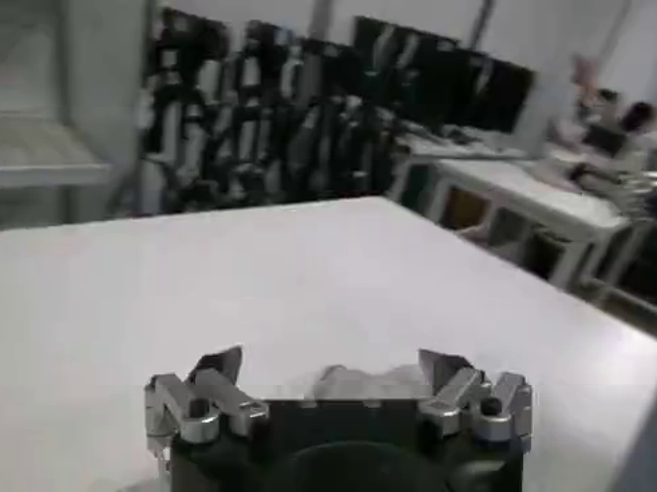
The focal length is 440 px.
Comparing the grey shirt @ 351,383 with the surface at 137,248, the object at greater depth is the surface at 137,248.
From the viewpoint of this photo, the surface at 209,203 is 121.1 centimetres away.
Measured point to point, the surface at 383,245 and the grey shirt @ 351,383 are 38.6 centimetres apart.
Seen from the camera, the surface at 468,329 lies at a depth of 57.6 centimetres.
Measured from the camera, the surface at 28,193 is 112.2 centimetres away.
